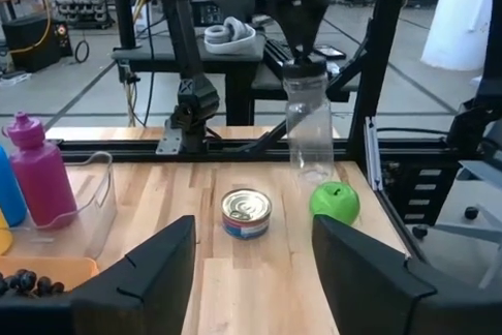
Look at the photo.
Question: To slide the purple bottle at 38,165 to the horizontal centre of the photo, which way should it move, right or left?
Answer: right

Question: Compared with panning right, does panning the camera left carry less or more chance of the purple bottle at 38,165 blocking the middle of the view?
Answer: more

